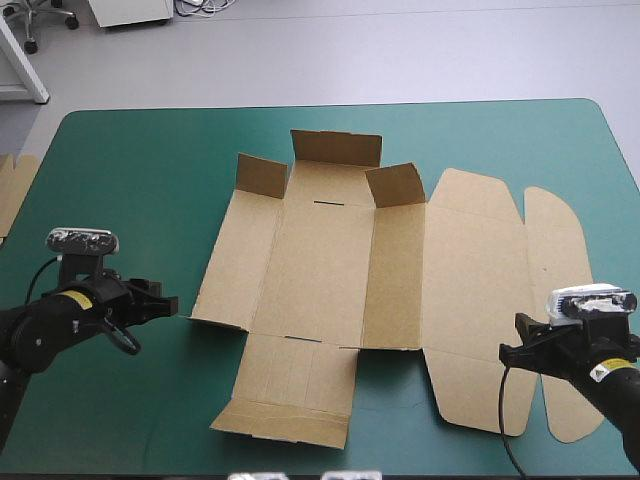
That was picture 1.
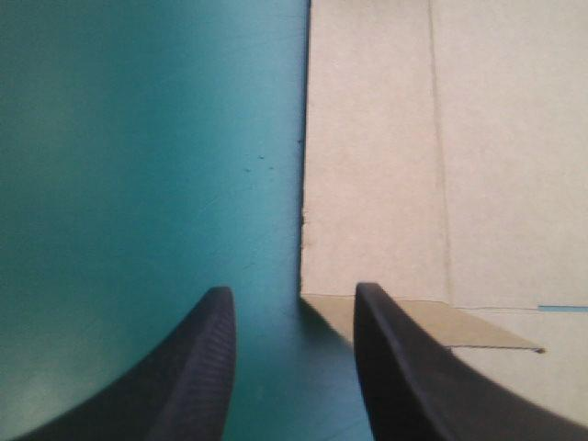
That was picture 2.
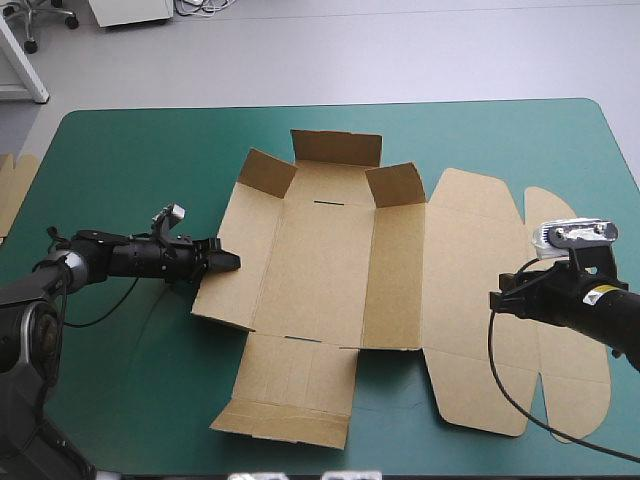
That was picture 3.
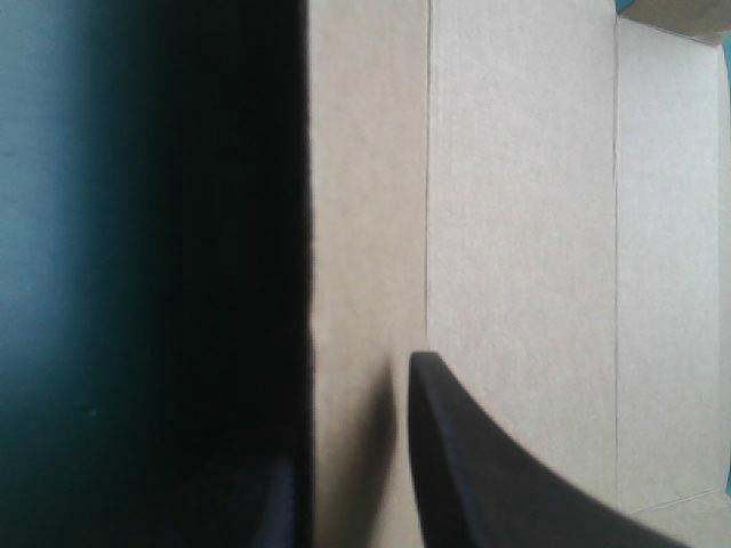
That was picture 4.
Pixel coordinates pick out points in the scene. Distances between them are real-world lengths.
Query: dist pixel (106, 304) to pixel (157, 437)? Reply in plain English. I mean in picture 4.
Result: About 0.026 metres apart.
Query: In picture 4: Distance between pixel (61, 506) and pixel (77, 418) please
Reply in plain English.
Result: Around 0.014 metres.
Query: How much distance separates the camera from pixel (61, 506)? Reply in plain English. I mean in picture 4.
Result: It's about 0.091 metres away.
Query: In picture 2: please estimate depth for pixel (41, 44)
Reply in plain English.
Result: About 0.322 metres from the camera.
